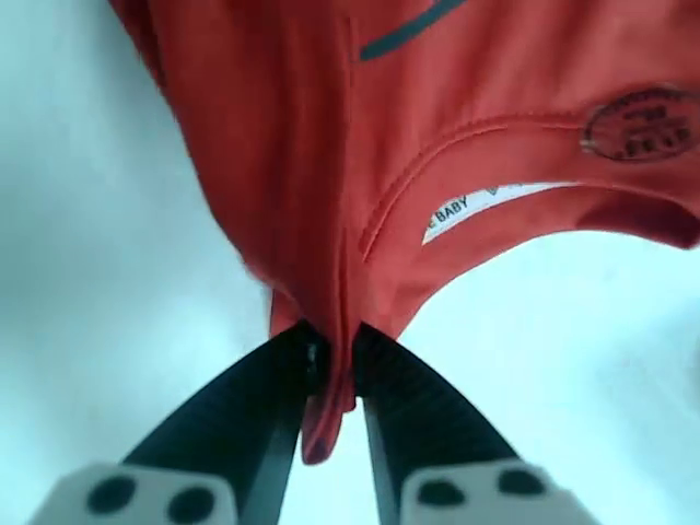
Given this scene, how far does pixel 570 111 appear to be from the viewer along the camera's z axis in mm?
152

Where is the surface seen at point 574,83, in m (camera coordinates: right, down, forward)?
(0.065, -0.054, 0.150)

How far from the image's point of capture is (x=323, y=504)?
0.21 meters

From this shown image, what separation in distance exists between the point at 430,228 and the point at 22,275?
0.464ft

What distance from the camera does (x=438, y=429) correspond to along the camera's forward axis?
9.2 cm

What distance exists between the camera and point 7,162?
0.526 feet

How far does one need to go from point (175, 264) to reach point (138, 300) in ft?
0.06

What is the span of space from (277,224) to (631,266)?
0.13m

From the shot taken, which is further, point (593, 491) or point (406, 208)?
point (593, 491)

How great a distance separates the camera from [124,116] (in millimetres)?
157

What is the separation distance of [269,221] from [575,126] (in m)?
0.10

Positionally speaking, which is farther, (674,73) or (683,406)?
(683,406)

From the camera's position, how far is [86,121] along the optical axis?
0.16m

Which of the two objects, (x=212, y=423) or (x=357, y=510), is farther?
(x=357, y=510)

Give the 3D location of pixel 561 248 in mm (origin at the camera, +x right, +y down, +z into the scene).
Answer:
(71, -5, 176)

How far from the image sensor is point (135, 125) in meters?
0.16

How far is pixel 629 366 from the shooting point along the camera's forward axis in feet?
0.63

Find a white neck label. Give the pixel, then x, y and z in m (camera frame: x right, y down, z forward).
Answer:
[480, 206], at (0.039, -0.018, 0.161)
